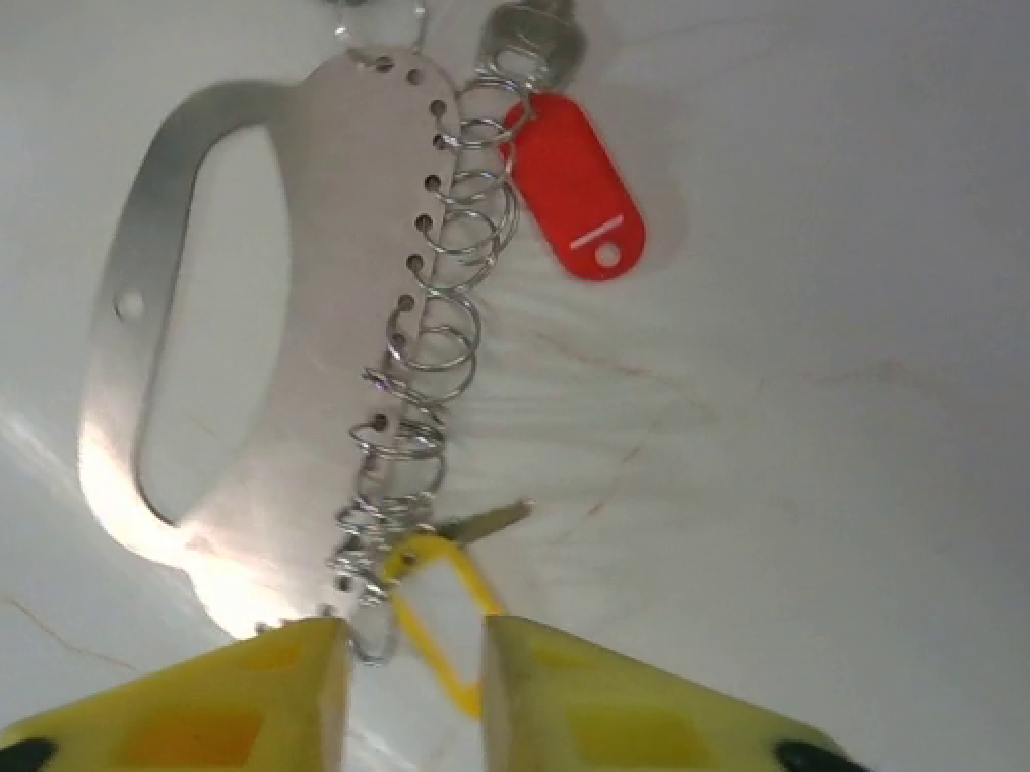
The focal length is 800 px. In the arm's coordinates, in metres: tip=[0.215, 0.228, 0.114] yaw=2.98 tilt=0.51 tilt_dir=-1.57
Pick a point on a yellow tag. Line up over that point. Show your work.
Yellow tag: pixel (425, 551)
Going straight down, the gripper lands at: (449, 526)
Error right in the image ≈ -0.006 m
Error up in the image ≈ -0.007 m
Image right, in the arm's axes = (cos(yaw), sin(yaw)) = (cos(2.98), sin(2.98)) = (-0.987, 0.161)
Image up, in the arm's axes = (-sin(yaw), cos(yaw)) = (-0.161, -0.987)
Move = error right × image right + error up × image up = -0.006 × (-0.987, 0.161) + (-0.007) × (-0.161, -0.987) = (0.007, 0.006) m
Target = tip + move = (0.215, 0.228) + (0.007, 0.006) = (0.222, 0.234) m
Distance to move = √(0.007² + 0.006²) = 0.009 m
Lined up already (within 0.02 m)? 0.009 < 0.02, so yes
